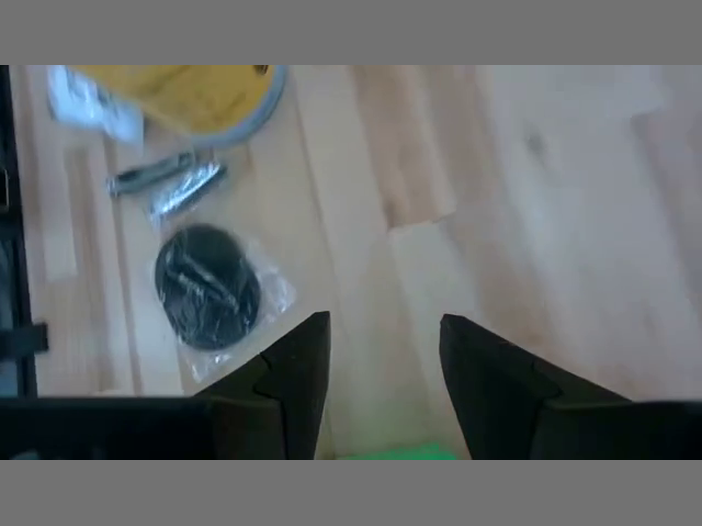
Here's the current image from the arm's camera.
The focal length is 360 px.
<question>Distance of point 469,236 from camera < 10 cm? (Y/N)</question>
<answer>N</answer>
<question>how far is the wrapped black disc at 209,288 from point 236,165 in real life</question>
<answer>9.6 cm</answer>
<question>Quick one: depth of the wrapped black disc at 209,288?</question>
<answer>25.3 cm</answer>
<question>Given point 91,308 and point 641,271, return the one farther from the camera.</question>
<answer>point 91,308</answer>
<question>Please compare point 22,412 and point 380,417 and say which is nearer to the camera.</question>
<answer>point 22,412</answer>
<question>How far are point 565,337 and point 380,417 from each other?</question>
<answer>12.1 cm</answer>
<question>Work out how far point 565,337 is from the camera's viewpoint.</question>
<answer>20.7 cm</answer>
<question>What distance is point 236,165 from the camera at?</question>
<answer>27.2 cm</answer>
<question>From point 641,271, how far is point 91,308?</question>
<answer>39.1 cm</answer>
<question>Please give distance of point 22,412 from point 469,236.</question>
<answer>22.1 cm</answer>
